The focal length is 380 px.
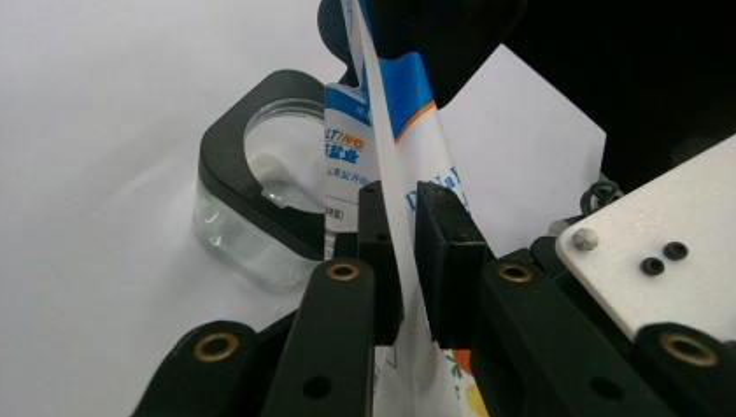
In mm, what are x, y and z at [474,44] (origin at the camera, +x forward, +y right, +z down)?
(159, 44, -69)

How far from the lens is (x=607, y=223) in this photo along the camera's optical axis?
3.64 inches

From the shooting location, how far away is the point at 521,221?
0.324m

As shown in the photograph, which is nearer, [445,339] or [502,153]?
[445,339]

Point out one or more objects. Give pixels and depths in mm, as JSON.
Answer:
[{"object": "black collar", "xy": [258, 204], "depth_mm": 142}]

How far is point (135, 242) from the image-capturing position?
192 mm

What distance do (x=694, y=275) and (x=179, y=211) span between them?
216mm

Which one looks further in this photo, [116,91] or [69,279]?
[116,91]

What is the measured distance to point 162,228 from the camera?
0.201 meters

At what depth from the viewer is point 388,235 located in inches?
3.38

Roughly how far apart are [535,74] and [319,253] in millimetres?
404

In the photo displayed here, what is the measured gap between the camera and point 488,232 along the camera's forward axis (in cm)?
30.1

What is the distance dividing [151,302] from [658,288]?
20.0 centimetres

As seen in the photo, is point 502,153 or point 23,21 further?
point 502,153

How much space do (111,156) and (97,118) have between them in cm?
2.6

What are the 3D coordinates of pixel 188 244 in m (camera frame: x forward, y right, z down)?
(0.203, -0.096, 0.019)

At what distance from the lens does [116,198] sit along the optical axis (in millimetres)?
197

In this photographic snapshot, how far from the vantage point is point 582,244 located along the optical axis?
9.0 centimetres
